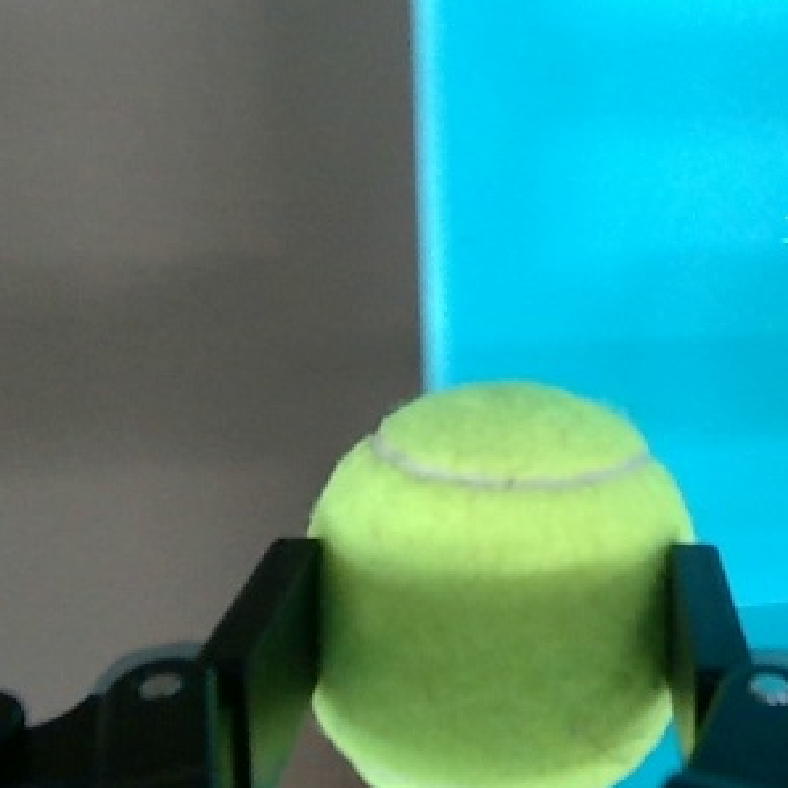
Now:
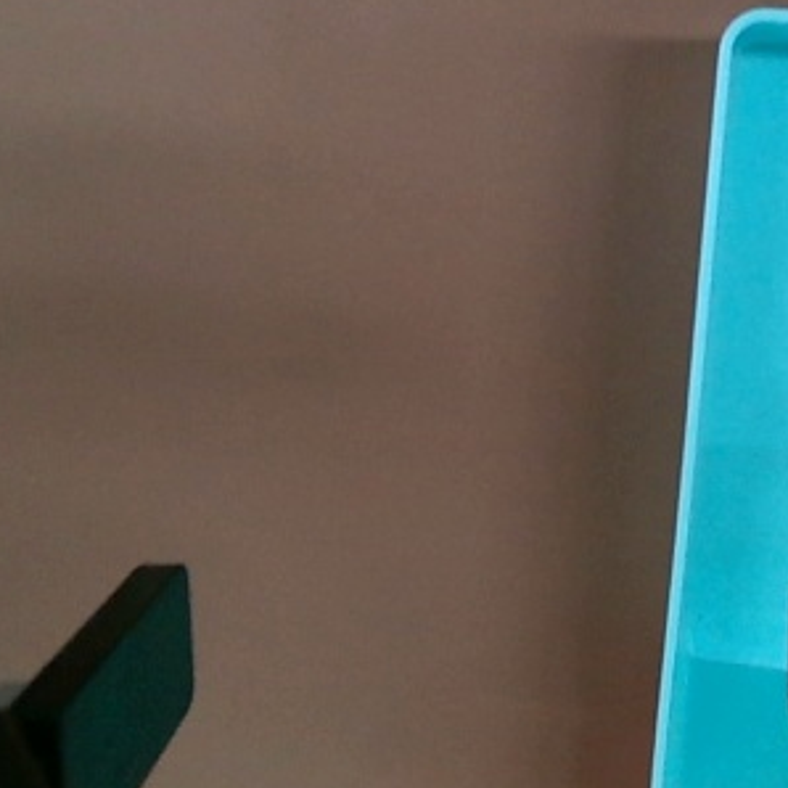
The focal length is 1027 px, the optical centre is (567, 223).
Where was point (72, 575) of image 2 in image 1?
out of view
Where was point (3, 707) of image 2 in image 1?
on the gripper
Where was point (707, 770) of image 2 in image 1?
out of view
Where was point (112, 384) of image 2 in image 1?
out of view
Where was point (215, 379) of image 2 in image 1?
out of view
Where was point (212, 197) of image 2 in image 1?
out of view
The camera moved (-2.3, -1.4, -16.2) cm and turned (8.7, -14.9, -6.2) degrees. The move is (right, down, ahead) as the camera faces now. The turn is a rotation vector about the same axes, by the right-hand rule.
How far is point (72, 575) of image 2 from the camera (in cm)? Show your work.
Match in image 1: out of view, so can't triangulate
Depth by eye ≈ 52.6 cm
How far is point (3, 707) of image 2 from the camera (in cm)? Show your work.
Match in image 1: it moves with the camera, so can't triangulate
Depth by eye ≈ 11.3 cm
